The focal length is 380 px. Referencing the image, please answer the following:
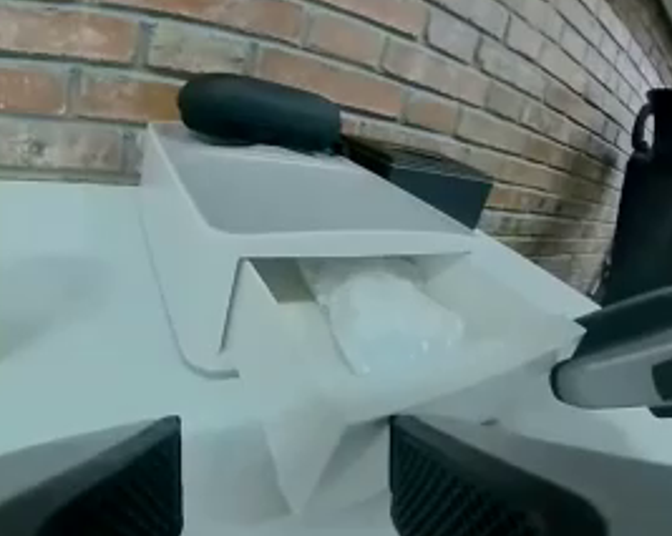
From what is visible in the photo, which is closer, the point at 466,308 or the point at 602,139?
the point at 466,308

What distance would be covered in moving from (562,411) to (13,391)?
1.092 ft

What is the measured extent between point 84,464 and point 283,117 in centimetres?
30.2

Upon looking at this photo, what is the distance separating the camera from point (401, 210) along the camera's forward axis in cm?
26.5

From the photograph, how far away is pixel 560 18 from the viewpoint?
0.60 metres

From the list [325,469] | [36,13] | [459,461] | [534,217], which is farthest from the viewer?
[534,217]

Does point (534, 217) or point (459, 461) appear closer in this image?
point (459, 461)

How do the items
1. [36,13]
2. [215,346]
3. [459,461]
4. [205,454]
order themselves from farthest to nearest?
[36,13]
[215,346]
[205,454]
[459,461]

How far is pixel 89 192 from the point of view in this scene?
1.108ft

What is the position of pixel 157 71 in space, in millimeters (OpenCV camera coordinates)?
(-183, -204, 336)

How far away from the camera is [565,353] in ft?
0.60

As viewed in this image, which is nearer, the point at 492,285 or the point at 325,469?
the point at 325,469

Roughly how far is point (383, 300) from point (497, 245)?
44.4cm

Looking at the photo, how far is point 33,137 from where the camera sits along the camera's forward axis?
0.983ft

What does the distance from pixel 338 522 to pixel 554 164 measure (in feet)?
3.02

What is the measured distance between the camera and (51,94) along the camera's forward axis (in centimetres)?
29.0

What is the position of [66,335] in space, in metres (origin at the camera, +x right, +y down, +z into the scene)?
(-0.146, 0.040, 0.177)

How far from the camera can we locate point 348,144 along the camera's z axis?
468 millimetres

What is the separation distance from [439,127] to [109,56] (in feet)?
1.57

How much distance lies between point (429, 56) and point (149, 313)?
506mm

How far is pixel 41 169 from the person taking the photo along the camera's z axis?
1.048ft

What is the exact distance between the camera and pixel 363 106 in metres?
0.49

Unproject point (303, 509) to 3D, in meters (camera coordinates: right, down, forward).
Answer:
(-0.011, 0.097, 0.140)
